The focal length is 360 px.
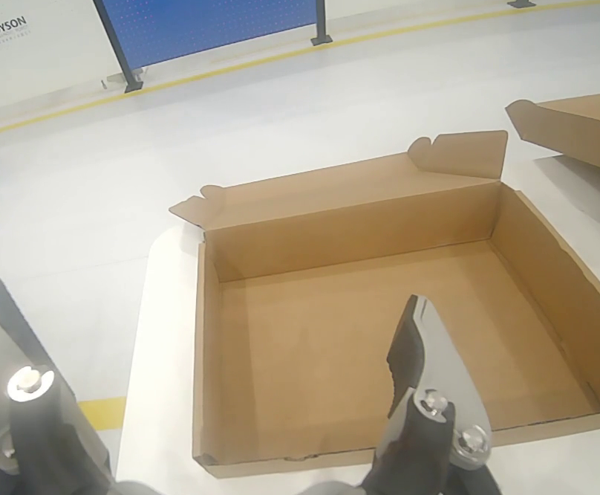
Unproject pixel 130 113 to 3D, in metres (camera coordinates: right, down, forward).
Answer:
(-1.226, -0.988, 2.500)

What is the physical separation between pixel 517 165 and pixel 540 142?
0.05 m

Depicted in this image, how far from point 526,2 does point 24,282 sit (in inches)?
154.26

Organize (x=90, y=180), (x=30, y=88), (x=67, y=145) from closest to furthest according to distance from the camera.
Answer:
1. (x=90, y=180)
2. (x=67, y=145)
3. (x=30, y=88)

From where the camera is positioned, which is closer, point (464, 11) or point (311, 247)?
point (311, 247)

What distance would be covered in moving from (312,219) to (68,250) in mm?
1603

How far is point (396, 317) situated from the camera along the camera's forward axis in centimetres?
36.2

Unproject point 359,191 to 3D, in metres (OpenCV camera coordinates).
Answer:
(0.068, -0.065, 0.441)

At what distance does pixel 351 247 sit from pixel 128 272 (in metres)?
1.28

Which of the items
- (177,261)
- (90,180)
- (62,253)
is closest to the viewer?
(177,261)

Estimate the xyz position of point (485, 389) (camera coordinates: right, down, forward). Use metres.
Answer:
(0.152, 0.117, 0.308)

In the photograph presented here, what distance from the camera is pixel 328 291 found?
0.39 metres

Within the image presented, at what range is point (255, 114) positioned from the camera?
2240 mm

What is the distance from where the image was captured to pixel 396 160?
0.63 m

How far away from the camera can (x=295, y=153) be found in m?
1.89

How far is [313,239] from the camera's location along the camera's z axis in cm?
39.7

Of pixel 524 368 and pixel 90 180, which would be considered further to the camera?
pixel 90 180

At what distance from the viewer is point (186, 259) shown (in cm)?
44.2

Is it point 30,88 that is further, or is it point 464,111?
point 30,88

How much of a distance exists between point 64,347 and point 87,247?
548 millimetres

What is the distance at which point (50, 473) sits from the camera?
0.182 ft

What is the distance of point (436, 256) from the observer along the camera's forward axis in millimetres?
415

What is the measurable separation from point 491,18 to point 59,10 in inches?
123.09
